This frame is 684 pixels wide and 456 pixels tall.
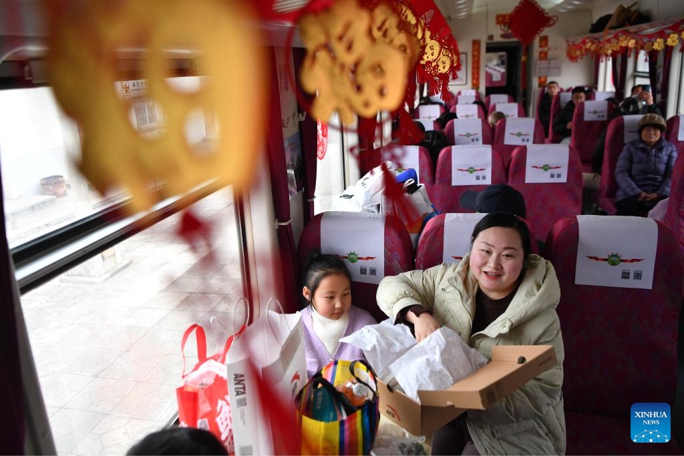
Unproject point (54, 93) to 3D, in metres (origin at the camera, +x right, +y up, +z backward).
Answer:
(-0.21, 0.10, -0.37)

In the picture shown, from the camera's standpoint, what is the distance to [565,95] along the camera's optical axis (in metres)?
8.26

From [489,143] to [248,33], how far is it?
4595 millimetres

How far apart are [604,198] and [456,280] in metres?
3.16

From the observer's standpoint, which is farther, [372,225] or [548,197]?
[548,197]

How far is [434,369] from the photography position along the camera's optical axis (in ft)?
4.30

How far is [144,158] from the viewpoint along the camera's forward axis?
1.38 feet

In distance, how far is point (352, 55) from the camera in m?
0.57

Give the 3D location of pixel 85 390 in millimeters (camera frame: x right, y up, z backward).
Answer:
(-1053, -667, -2059)

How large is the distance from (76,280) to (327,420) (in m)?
0.83

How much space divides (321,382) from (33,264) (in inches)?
26.6

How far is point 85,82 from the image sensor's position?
386 mm

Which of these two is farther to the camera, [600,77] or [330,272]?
[600,77]

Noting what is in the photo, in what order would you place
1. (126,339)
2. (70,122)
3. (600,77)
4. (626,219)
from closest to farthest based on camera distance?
1. (70,122)
2. (626,219)
3. (126,339)
4. (600,77)

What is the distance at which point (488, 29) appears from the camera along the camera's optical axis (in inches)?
432

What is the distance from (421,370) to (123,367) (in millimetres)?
1435

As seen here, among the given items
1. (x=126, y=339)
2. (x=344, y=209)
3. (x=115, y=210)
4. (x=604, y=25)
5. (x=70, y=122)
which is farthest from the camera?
(x=604, y=25)

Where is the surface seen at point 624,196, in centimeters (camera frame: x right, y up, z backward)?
(224, 25, -397)

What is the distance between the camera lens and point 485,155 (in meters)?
3.27

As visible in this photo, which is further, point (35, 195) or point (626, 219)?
point (626, 219)

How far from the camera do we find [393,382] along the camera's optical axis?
139 centimetres

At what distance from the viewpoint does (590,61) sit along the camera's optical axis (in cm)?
1102

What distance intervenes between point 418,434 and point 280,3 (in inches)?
41.9
